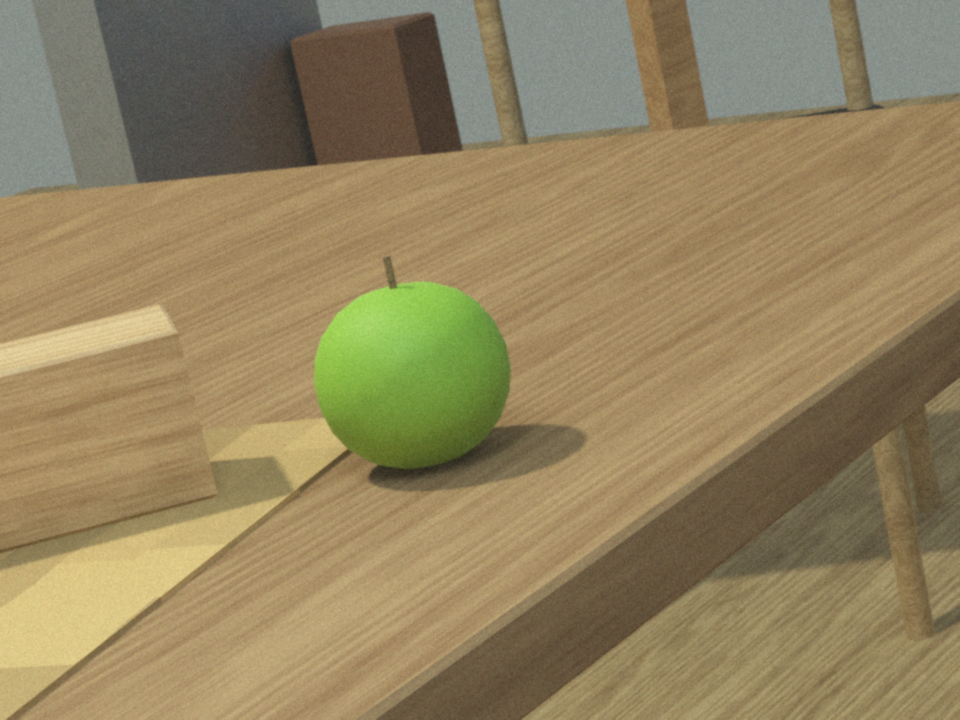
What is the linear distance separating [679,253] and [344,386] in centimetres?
28.5

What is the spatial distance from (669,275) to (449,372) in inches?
9.46

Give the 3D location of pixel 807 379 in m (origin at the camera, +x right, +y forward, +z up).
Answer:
(0.103, 0.788, -0.006)

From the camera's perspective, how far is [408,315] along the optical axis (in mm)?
757

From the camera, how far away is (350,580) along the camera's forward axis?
2.250ft

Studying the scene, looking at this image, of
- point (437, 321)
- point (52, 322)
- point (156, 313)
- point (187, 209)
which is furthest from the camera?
point (187, 209)

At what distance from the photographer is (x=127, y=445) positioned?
0.78 metres

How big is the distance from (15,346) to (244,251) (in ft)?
1.40

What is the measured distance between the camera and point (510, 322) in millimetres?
953

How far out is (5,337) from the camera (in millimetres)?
1137

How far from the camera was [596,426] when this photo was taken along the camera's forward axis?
0.79 meters

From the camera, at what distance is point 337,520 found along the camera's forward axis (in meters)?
0.74

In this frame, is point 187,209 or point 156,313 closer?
point 156,313

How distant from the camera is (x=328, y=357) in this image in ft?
2.51

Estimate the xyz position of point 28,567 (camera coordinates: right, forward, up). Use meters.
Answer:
(-0.137, 0.758, -0.063)

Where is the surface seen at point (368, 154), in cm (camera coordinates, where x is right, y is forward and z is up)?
(-12.9, 290.7, 23.8)

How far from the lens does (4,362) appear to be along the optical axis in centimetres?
78.2

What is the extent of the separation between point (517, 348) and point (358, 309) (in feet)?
0.50

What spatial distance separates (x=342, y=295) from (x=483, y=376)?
0.32 meters

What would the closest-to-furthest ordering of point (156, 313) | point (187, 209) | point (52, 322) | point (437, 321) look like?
point (437, 321)
point (156, 313)
point (52, 322)
point (187, 209)

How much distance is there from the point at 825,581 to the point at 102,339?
6.345 feet
